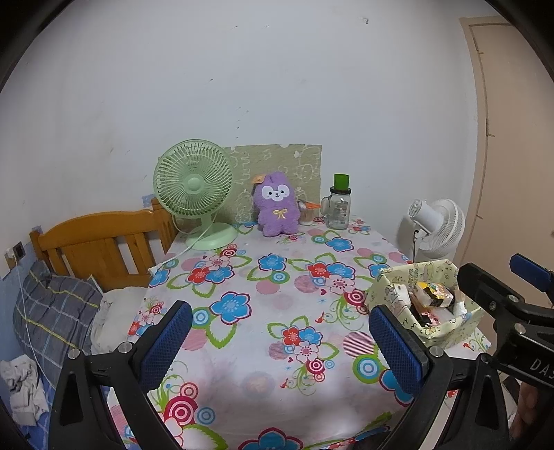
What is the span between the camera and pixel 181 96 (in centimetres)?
54.4

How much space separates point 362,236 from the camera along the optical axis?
2.216 feet

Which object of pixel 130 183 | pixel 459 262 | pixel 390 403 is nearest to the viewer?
pixel 390 403

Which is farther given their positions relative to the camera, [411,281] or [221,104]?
[221,104]

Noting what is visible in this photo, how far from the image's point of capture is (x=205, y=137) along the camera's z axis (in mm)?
635

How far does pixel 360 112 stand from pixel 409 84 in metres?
0.337

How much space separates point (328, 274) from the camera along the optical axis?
50.0 cm

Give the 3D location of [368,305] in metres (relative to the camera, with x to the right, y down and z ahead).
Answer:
(0.170, 0.122, 0.369)

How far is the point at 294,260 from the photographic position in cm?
55.9

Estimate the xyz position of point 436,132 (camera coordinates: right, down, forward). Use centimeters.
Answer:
(78.7, -54.6, 74.3)

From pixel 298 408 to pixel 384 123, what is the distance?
956 mm

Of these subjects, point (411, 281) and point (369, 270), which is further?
point (369, 270)

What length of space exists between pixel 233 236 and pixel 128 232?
0.441 meters

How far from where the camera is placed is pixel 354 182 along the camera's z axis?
806 millimetres

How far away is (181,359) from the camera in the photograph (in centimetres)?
29.0

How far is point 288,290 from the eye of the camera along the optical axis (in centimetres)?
45.4

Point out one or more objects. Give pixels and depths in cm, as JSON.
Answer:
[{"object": "light green round desk fan", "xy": [196, 189], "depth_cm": 49.1}, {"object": "bench", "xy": [277, 312], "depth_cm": 39.7}, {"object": "green lid", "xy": [341, 182], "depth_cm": 65.8}]

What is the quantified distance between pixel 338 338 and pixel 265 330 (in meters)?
0.130
